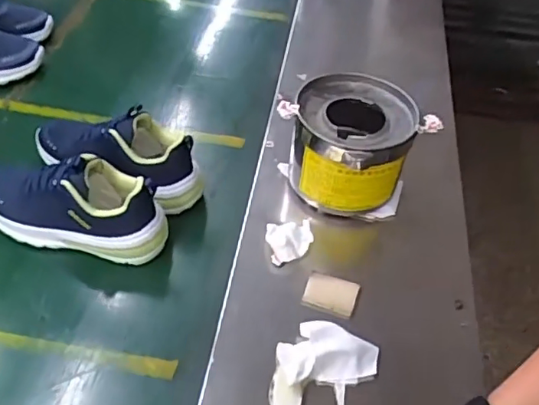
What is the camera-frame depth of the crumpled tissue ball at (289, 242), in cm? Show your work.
Opposite edges: (265, 240), (313, 240)
True span across the line of sight ~ 5.6 cm
Span in the image = 313 - 265 = 48 px
Focal length ~ 550 px
Depth = focal length * true span / span in the image = 550 * 5.6 / 48 = 64.2 cm
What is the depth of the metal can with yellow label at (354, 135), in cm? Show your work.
Opposite edges: (354, 72), (354, 215)
True span across the line of sight ~ 17.1 cm
Span in the image = 215 - 72 = 143 px
Depth = focal length * true span / span in the image = 550 * 17.1 / 143 = 65.8 cm
